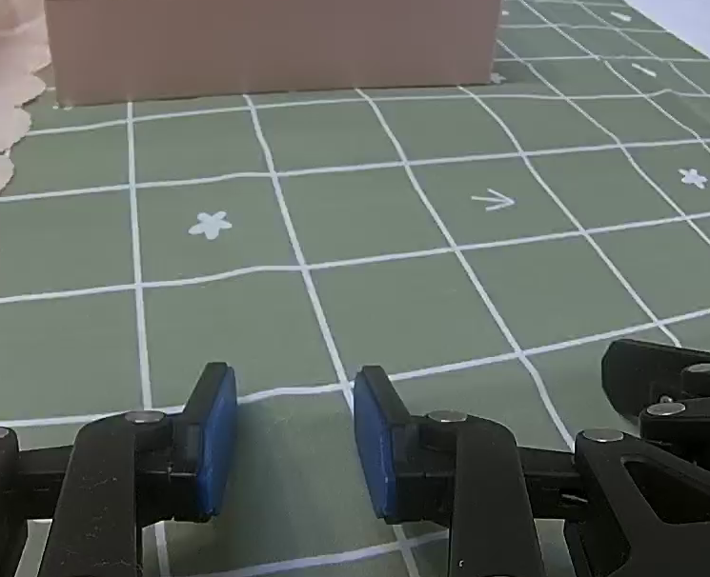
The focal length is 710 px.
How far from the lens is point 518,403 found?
18.2 cm

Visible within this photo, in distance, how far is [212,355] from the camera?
18.6 centimetres

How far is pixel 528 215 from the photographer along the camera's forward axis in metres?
0.248

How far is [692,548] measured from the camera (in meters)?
0.068

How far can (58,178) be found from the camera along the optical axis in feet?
0.787

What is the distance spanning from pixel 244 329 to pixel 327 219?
0.187ft

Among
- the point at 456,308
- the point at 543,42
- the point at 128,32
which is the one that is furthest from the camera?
the point at 543,42

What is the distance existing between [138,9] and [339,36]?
8.7 centimetres

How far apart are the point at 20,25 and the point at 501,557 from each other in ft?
1.221

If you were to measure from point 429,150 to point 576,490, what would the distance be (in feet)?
0.643

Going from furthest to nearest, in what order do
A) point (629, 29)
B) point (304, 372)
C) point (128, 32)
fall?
1. point (629, 29)
2. point (128, 32)
3. point (304, 372)

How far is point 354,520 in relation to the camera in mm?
151

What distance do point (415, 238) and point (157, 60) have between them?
0.138 metres

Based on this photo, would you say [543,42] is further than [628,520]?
Yes

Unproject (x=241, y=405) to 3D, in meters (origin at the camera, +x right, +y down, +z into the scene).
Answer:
(-0.028, 0.029, 0.174)

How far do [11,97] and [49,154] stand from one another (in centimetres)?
5.8

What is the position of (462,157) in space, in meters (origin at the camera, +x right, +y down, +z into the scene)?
(0.042, -0.050, 0.272)

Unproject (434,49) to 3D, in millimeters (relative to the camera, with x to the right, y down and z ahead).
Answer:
(37, -107, 308)

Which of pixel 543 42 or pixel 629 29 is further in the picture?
pixel 629 29

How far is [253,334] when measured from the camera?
0.634ft

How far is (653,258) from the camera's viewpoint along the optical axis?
0.234 metres

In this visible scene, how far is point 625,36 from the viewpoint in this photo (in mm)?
410

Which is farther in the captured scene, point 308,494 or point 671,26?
point 671,26
